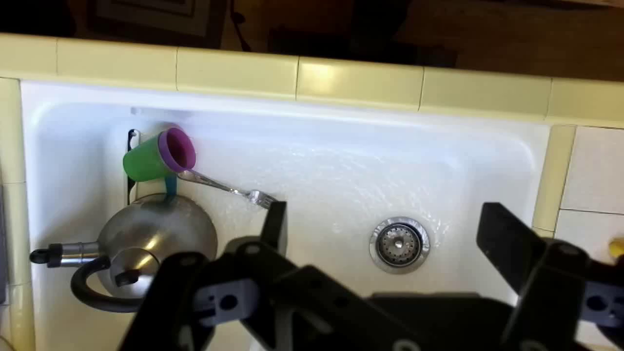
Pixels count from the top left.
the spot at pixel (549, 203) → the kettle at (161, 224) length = 58 cm
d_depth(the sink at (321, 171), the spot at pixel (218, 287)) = 54 cm
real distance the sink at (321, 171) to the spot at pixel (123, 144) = 37 cm
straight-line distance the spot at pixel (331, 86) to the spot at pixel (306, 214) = 29 cm
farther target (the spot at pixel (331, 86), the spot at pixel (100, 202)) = the spot at pixel (100, 202)
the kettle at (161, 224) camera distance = 59 cm
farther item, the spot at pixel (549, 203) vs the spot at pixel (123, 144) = the spot at pixel (123, 144)
